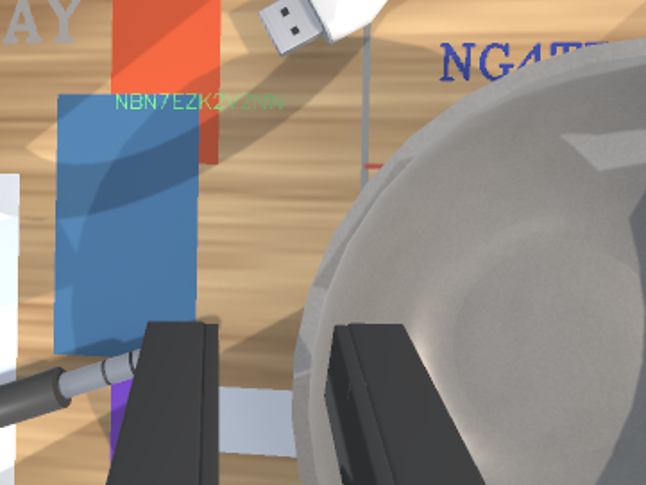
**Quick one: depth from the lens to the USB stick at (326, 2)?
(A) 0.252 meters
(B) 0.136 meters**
B

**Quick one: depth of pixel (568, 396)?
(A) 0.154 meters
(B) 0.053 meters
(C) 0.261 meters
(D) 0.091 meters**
A

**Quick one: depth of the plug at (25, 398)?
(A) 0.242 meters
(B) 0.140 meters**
B

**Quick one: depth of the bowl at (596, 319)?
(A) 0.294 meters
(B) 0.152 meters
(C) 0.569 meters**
B

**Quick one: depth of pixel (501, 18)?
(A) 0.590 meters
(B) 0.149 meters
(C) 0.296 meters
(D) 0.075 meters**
B

